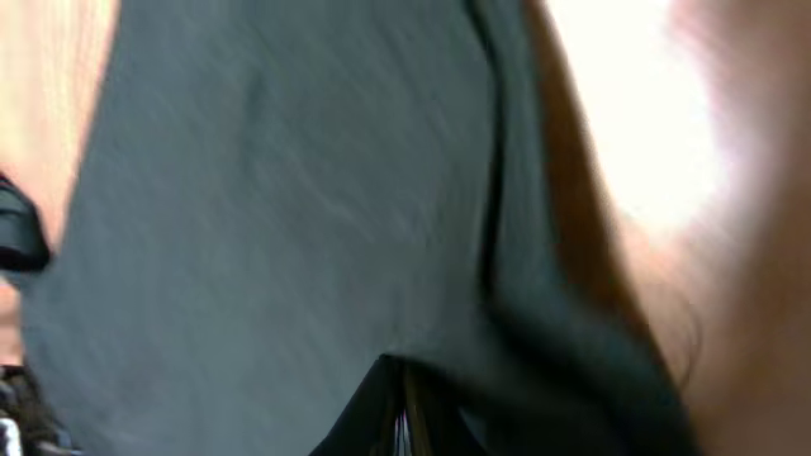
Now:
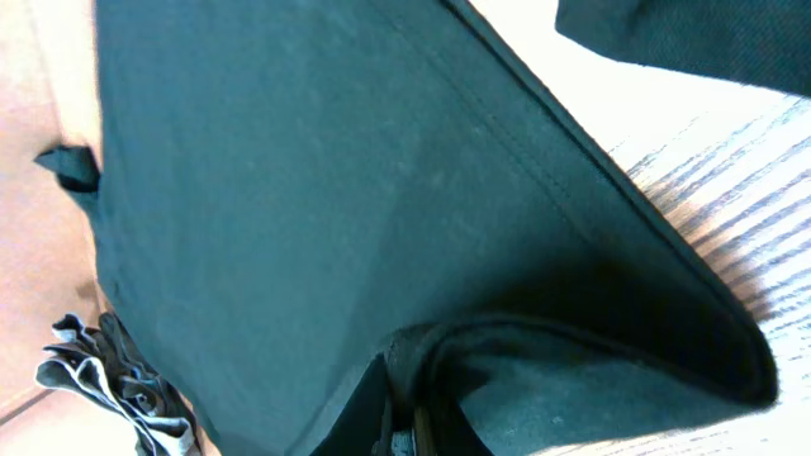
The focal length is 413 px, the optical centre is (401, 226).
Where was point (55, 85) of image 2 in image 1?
out of view
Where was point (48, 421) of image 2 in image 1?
out of view
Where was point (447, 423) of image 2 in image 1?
on the gripper
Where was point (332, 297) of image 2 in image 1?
out of view
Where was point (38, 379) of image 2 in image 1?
out of view
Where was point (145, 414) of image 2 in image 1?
out of view
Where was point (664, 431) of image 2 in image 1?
out of view
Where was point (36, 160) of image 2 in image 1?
out of view
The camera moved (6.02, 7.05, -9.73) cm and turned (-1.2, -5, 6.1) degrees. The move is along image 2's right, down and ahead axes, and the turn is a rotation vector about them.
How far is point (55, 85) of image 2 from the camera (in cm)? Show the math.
Match in image 1: out of view, so can't triangulate
Estimated depth ~ 40.5 cm
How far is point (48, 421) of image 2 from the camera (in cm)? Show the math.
Match in image 1: out of view, so can't triangulate
Estimated depth ~ 86.2 cm
